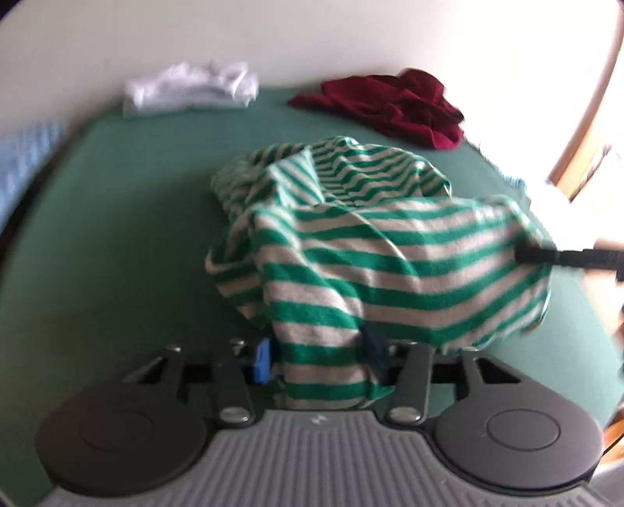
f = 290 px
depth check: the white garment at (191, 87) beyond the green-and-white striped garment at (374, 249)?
yes
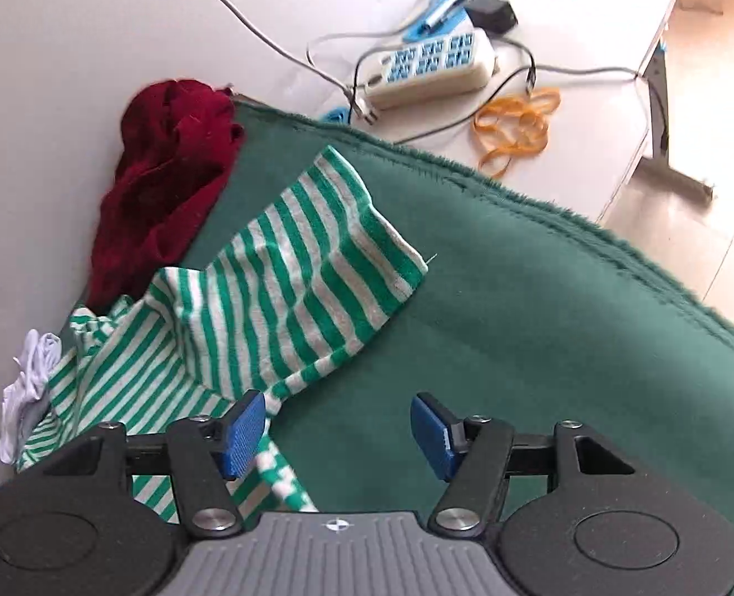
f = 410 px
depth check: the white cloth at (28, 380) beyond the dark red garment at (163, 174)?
yes
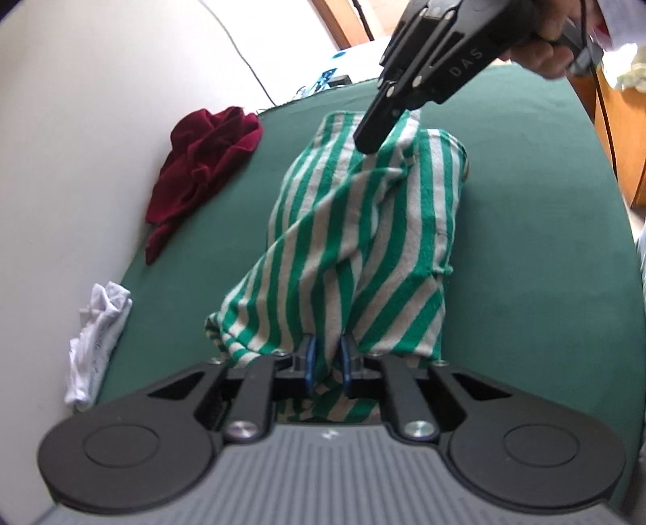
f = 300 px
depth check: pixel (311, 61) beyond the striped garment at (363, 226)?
yes
